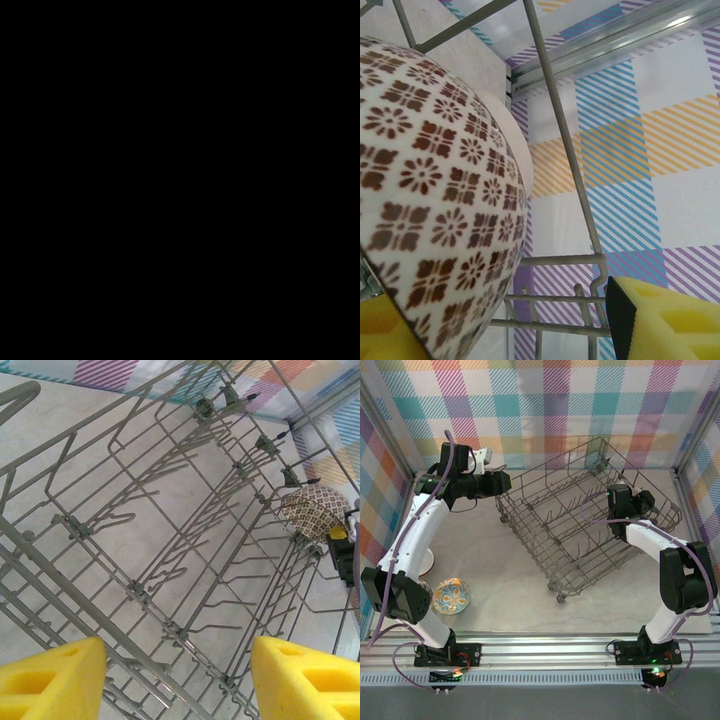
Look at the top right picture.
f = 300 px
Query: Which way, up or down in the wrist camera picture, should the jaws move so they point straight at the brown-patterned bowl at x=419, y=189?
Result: Up
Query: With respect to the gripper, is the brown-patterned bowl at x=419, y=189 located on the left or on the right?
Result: Left
